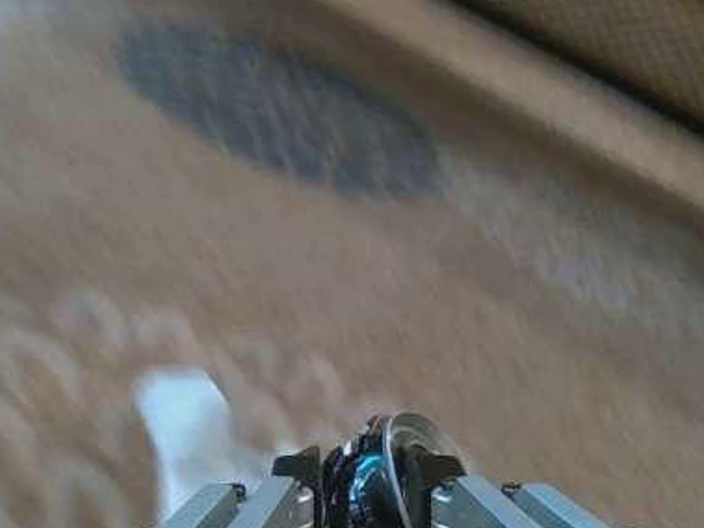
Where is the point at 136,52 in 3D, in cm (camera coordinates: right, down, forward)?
(-21.4, -20.9, 72.6)

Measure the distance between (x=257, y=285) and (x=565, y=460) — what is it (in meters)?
0.224

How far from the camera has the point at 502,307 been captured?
1.922 feet

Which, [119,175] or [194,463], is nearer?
[194,463]

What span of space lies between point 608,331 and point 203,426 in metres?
0.423

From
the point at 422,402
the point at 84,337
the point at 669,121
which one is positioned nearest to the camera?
the point at 84,337

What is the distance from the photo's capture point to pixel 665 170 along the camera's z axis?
4.097 ft

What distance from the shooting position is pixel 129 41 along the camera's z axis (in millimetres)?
741

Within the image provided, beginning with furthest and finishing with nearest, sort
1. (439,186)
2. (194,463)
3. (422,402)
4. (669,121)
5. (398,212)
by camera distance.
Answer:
(669,121) → (439,186) → (398,212) → (422,402) → (194,463)

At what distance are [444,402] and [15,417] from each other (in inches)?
9.80

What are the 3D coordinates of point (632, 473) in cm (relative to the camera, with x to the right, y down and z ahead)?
(18.2, 13.6, 46.9)

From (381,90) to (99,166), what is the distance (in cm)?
51.6

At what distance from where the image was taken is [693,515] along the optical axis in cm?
45.6

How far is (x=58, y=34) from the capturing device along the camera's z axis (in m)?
0.685

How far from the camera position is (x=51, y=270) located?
0.403 metres

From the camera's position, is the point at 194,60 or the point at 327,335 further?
the point at 194,60

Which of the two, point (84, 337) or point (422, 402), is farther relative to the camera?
point (422, 402)

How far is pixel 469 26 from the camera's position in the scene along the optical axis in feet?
5.393

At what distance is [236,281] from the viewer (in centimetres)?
46.7

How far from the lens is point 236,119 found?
688 millimetres

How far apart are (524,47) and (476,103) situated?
0.686 meters

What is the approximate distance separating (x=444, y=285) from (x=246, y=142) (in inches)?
8.74

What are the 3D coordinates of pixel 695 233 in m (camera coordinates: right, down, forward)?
(0.465, -0.041, 0.999)
